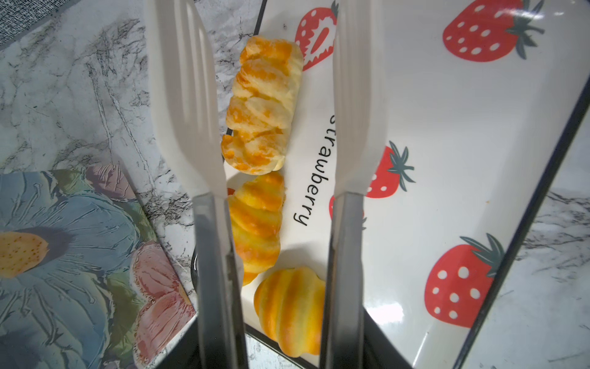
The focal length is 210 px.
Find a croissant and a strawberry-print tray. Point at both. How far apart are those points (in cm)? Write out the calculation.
Croissant: pixel (267, 81), depth ≈ 16.7 cm
Strawberry-print tray: pixel (488, 64), depth ≈ 16.8 cm
Offset in the image plane ≈ 18.1 cm
Depth offset = 16.8 − 16.7 = 0.1 cm
Straight-line distance = √(offset in the image plane² + depth offset²) = √(18.1² + 0.1²) = 18.1 cm
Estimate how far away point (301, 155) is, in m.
0.213
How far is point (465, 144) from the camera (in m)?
0.175
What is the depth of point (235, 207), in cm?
19.1
